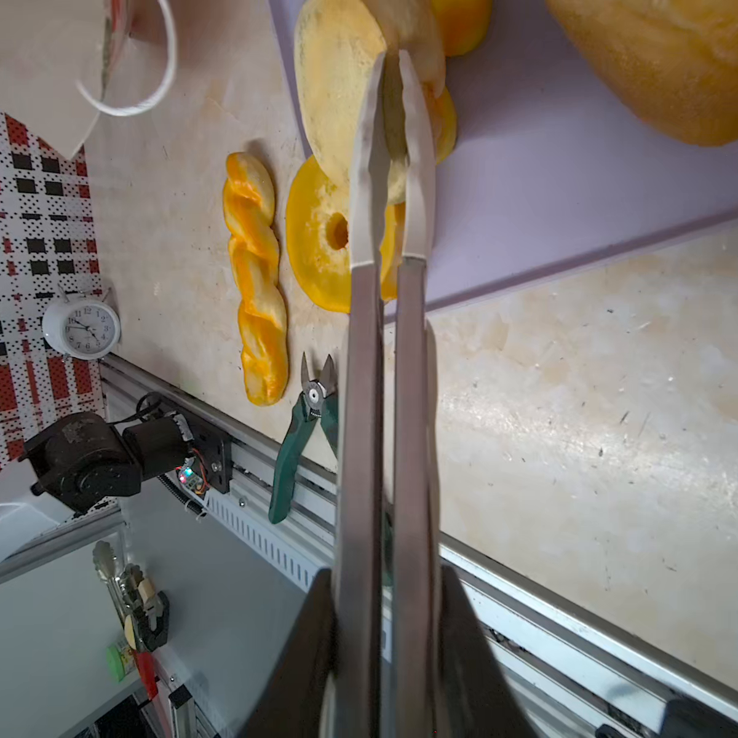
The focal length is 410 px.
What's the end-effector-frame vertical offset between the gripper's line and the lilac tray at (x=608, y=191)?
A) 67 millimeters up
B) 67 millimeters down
A
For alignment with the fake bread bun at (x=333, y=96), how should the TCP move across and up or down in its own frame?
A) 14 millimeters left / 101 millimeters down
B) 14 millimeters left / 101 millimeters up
B
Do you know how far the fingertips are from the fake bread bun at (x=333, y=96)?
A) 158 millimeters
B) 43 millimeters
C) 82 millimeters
A
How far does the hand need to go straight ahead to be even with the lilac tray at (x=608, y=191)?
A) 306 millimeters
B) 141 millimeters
B
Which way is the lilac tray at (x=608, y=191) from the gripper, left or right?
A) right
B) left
A
